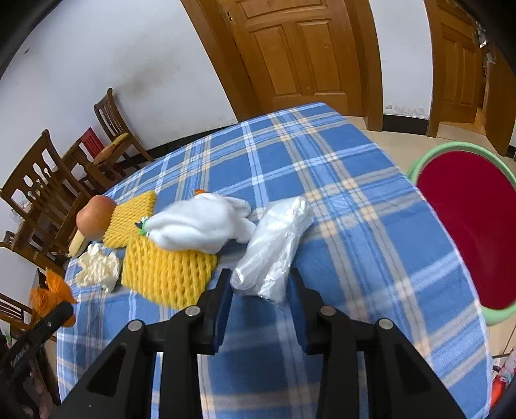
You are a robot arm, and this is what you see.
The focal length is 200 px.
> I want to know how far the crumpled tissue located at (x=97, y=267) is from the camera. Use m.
Estimated at 0.159 m.
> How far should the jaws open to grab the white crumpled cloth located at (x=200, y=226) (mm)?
Just about 41 mm.
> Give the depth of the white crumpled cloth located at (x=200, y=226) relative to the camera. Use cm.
Around 12.7 cm.
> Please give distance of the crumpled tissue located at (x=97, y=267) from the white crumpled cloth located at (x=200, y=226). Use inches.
About 5.9 in.
